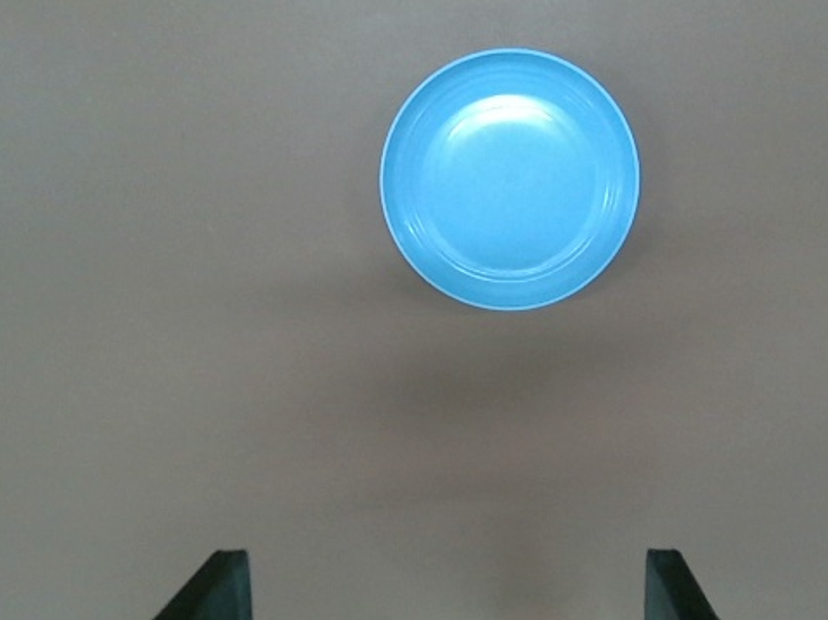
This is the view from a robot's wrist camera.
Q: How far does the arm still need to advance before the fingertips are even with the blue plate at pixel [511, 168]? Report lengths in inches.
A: About 14.8 in.
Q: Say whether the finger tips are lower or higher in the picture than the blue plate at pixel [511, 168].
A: Lower.
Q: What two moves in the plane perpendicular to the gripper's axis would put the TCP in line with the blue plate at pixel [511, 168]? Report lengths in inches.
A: 1.0 in right, then 5.5 in up.
